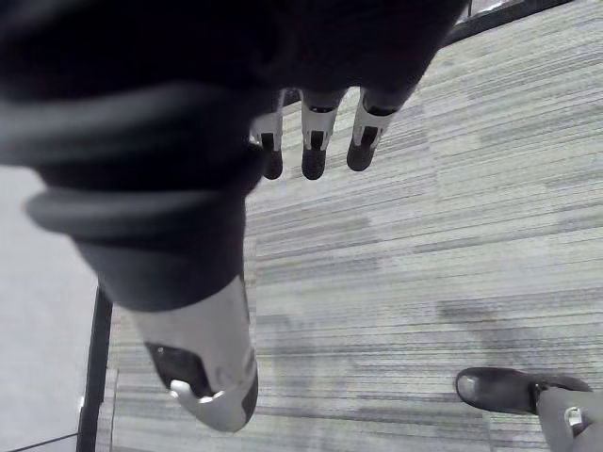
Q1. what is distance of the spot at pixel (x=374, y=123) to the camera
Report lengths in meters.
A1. Close to 0.134 meters.

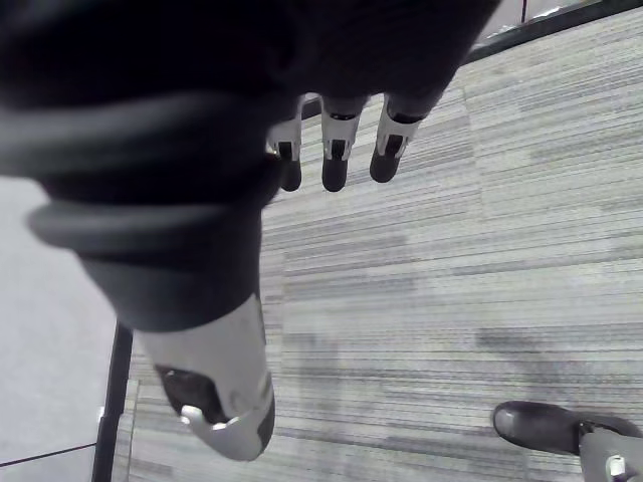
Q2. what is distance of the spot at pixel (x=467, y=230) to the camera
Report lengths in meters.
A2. Close to 0.603 meters.

